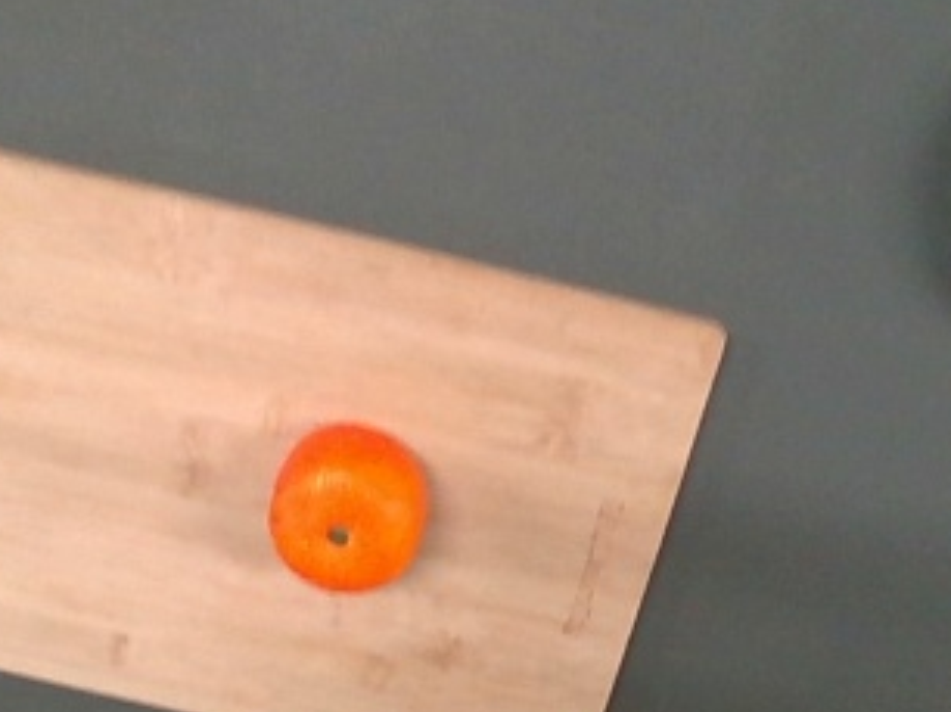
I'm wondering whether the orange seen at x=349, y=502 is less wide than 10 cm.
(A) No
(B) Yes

B

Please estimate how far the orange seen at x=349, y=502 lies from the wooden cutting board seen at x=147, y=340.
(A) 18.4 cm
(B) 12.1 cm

B

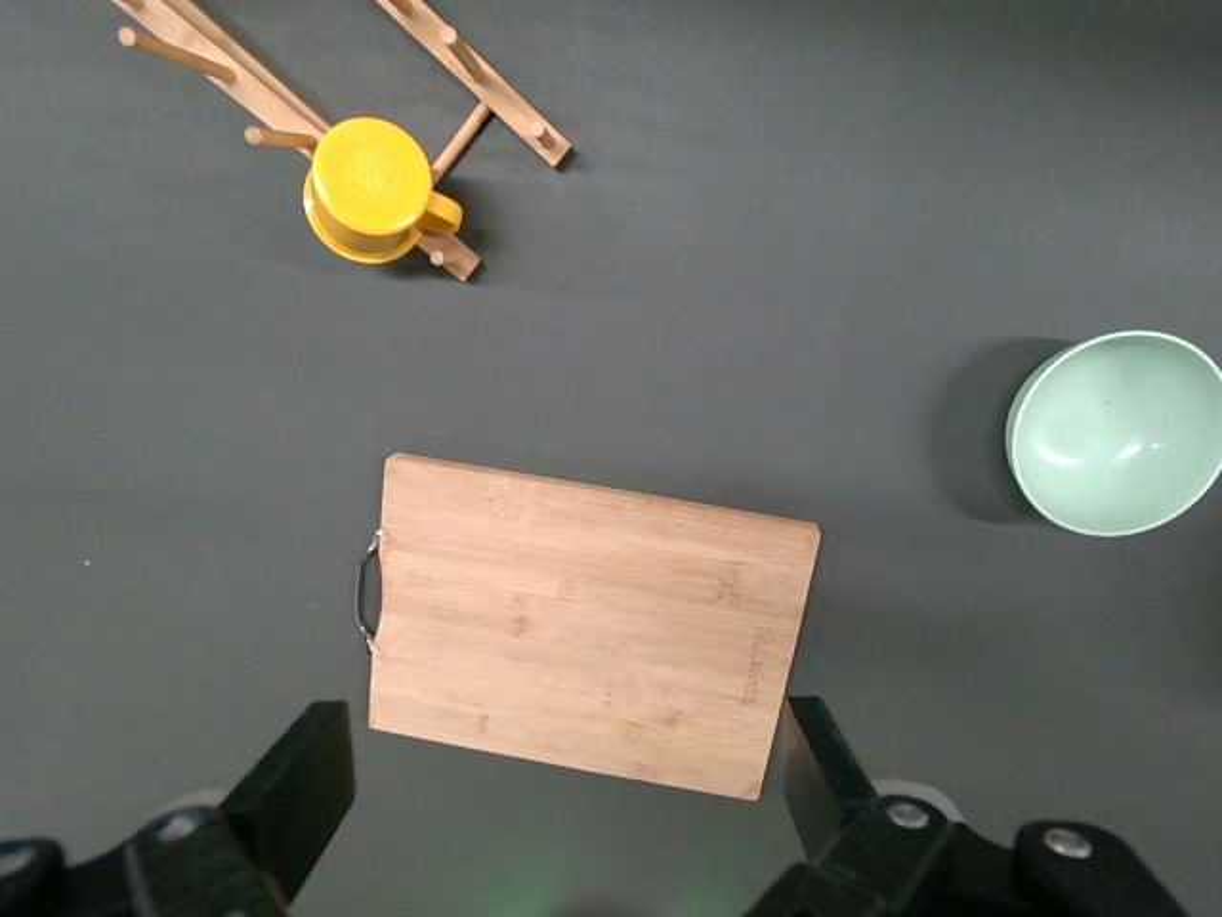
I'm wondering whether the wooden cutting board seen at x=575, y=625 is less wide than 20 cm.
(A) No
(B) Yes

A

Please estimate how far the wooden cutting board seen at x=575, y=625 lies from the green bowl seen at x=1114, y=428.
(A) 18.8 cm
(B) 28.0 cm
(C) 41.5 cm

C

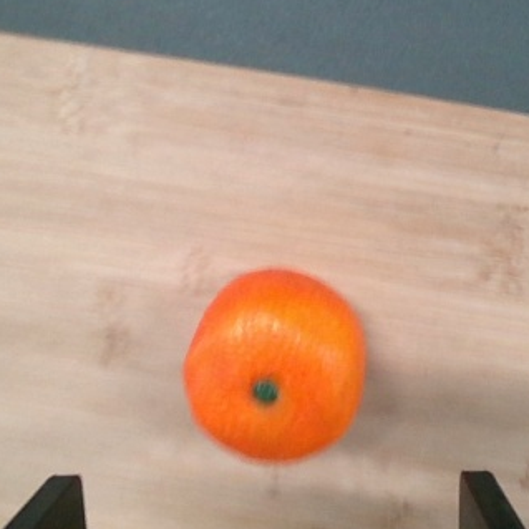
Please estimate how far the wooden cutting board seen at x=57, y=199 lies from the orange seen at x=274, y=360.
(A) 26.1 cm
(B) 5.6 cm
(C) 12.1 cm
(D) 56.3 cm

C

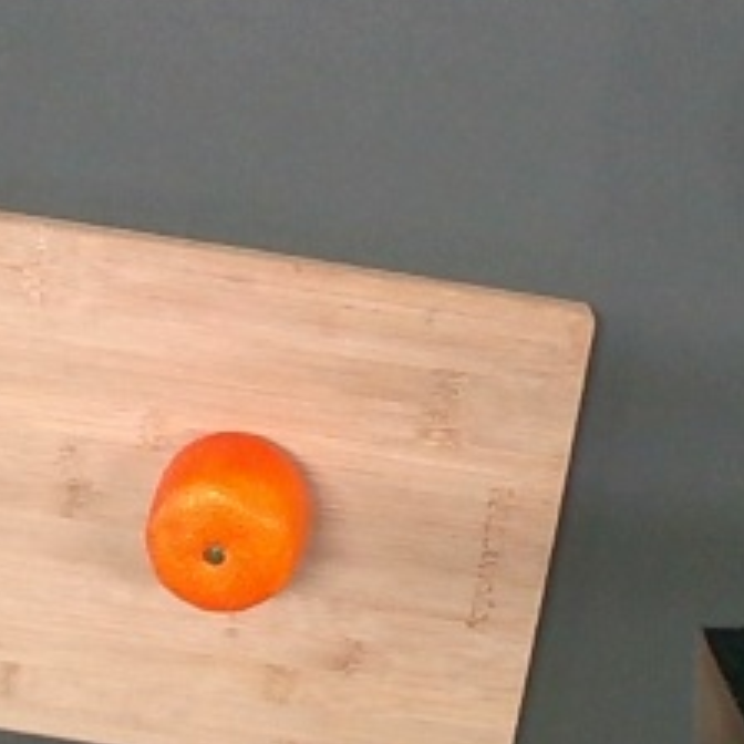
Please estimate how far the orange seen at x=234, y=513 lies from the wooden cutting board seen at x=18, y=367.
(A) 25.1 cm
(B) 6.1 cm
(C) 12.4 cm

C

